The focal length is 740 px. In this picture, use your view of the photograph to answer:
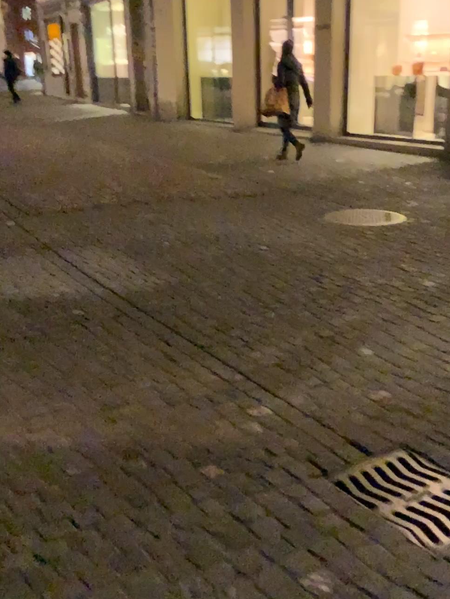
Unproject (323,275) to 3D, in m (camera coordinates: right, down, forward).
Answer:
(0.61, -0.14, 4.55)

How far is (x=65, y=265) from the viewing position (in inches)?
194

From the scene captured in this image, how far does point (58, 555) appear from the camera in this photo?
2029mm

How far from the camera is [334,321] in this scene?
151 inches

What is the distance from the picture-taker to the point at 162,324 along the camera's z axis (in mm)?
3846

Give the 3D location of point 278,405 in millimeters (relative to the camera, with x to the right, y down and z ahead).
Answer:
(215, 426, 2952)

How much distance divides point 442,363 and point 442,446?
29.2 inches

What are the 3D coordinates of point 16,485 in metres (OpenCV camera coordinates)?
(-0.67, 0.60, 2.39)

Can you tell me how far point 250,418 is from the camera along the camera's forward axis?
284cm

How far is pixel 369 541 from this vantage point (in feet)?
6.86

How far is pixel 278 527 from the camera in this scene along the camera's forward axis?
7.06 feet

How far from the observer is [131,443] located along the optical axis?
8.69 feet

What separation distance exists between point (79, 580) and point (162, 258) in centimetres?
326

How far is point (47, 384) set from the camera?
315 cm

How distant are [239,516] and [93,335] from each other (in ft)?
5.67
